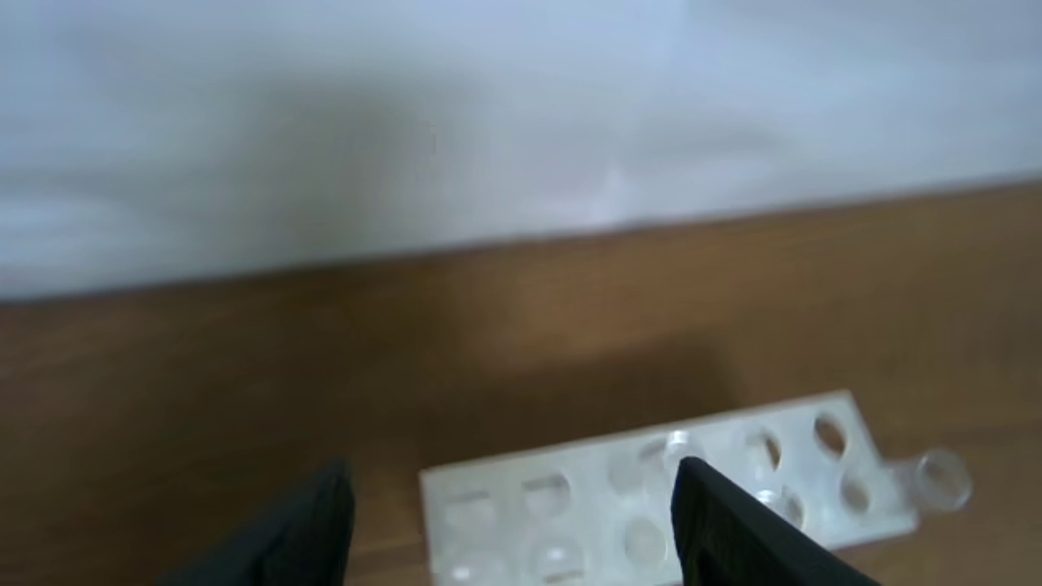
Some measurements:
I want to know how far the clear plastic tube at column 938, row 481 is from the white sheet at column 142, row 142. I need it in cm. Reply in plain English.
Roughly 44.1 cm.

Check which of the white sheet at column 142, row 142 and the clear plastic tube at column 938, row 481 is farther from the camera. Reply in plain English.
The clear plastic tube is further away.

